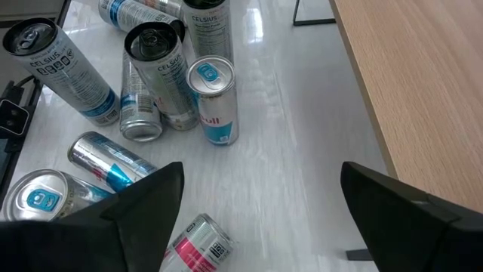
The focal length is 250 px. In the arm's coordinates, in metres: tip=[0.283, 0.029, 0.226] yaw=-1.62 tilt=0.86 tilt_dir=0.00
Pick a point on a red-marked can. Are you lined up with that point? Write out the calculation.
Red-marked can: pixel (198, 251)
Spot straight below the gripper: (259, 235)
Offset right in the image ≈ -0.063 m
Offset up in the image ≈ -0.023 m
Image right, in the arm's axes = (cos(yaw), sin(yaw)) = (cos(-1.62), sin(-1.62)) = (-0.049, -0.999)
Image up, in the arm's axes = (-sin(yaw), cos(yaw)) = (0.999, -0.049)
Move = offset right · image right + offset up · image up = -0.063 · (-0.049, -0.999) + (-0.023) · (0.999, -0.049) = (-0.020, 0.064) m
New position = tip + move = (0.283, 0.029) + (-0.020, 0.064) = (0.263, 0.093) m
Length of the move = √((-0.020)² + 0.064²) = 0.067 m
Lined up (within 0.02 m)? 0.067 ≥ 0.02, so no
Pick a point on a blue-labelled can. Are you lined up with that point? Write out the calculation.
Blue-labelled can: pixel (118, 167)
Spot straight below the gripper: (259, 235)
Offset right in the image ≈ -0.173 m
Offset up in the image ≈ 0.072 m
Image right, in the arm's axes = (cos(yaw), sin(yaw)) = (cos(-1.62), sin(-1.62)) = (-0.049, -0.999)
Image up, in the arm's axes = (-sin(yaw), cos(yaw)) = (0.999, -0.049)
Move = offset right · image right + offset up · image up = -0.173 · (-0.049, -0.999) + 0.072 · (0.999, -0.049) = (0.080, 0.169) m
New position = tip + move = (0.283, 0.029) + (0.080, 0.169) = (0.363, 0.198) m
Length of the move = √(0.080² + 0.169²) = 0.187 m
Lined up (within 0.02 m)? 0.187 ≥ 0.02, so no
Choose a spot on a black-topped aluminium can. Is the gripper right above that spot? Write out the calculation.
Black-topped aluminium can: pixel (152, 41)
Spot straight below the gripper: (259, 235)
Offset right in the image ≈ -0.106 m
Offset up in the image ≈ 0.167 m
Image right, in the arm's axes = (cos(yaw), sin(yaw)) = (cos(-1.62), sin(-1.62)) = (-0.049, -0.999)
Image up, in the arm's axes = (-sin(yaw), cos(yaw)) = (0.999, -0.049)
Move = offset right · image right + offset up · image up = -0.106 · (-0.049, -0.999) + 0.167 · (0.999, -0.049) = (0.172, 0.098) m
New position = tip + move = (0.283, 0.029) + (0.172, 0.098) = (0.455, 0.127) m
Length of the move = √(0.172² + 0.098²) = 0.198 m
Lined up (within 0.02 m)? 0.198 ≥ 0.02, so no
